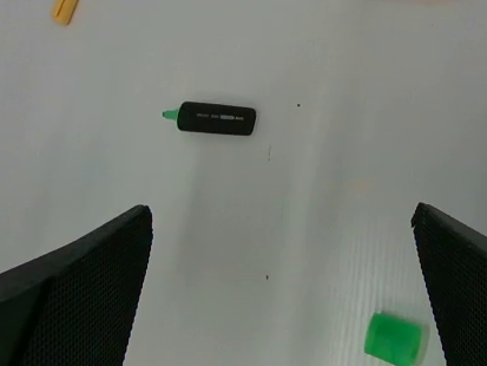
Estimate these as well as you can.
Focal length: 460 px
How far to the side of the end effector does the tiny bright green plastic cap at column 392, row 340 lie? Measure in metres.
0.067 m right
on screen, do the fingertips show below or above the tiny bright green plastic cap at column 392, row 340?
above
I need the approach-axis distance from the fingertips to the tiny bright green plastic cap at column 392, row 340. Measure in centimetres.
1.5 cm
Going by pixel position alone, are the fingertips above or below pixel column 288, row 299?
above
